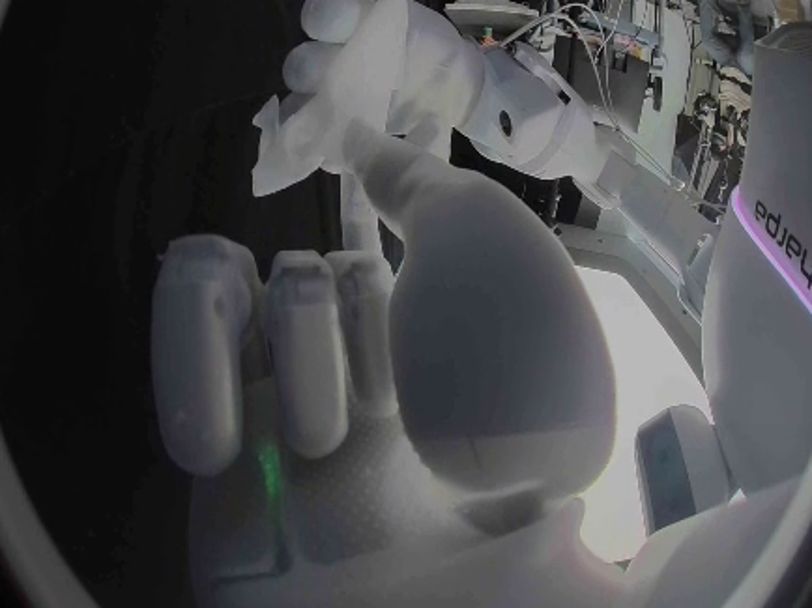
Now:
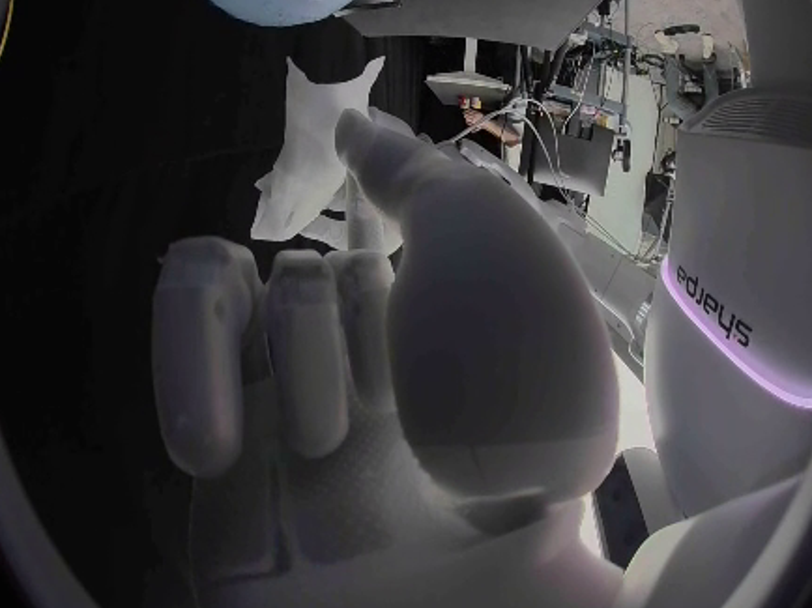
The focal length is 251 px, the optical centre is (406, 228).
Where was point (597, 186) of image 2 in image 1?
[631, 122]
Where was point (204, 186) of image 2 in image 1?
[213, 136]
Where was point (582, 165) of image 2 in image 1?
[617, 98]
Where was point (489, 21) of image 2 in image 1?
out of view
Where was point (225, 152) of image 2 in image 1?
[233, 98]
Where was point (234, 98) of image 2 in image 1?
[238, 39]
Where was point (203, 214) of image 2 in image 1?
[214, 166]
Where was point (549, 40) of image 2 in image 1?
out of view
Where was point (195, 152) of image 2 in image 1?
[200, 102]
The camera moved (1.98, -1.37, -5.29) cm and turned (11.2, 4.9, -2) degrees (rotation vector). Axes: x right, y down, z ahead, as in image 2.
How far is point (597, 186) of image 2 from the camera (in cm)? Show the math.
Same point in image 1: (631, 122)
Lens distortion: too large to triangulate
Depth ≈ 120.7 cm
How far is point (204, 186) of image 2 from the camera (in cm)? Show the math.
Same point in image 1: (213, 136)
Lens distortion: too large to triangulate
Depth ≈ 55.0 cm
